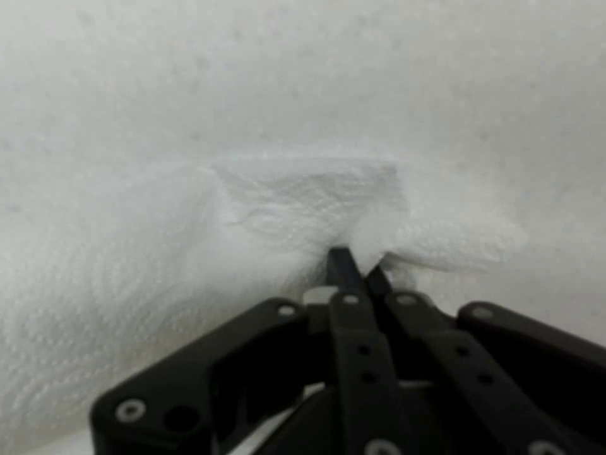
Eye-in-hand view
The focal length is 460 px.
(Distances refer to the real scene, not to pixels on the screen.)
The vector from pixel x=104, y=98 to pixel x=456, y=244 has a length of 12.8cm.
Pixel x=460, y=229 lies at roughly 16.2cm from the camera.
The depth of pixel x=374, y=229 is 15.8cm.
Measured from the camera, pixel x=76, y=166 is 15.8cm away.
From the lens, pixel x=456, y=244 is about 16.3cm away.
